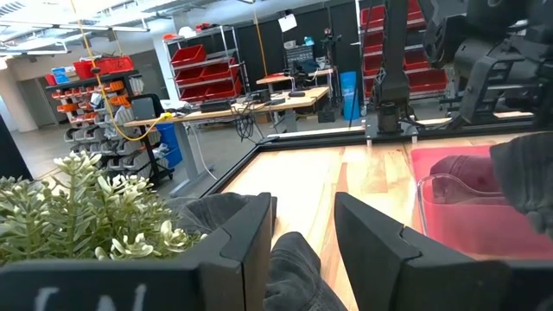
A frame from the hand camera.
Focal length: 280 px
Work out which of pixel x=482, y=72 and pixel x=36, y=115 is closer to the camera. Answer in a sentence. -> That's pixel x=482, y=72.
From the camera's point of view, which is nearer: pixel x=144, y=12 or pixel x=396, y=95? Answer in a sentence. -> The nearer one is pixel x=396, y=95.
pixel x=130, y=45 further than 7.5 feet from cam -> Yes.
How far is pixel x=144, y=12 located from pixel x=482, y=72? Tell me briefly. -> Best guess: 17.8 feet.
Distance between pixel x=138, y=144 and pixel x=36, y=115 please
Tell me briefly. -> Roughly 9.5 feet in a straight line.
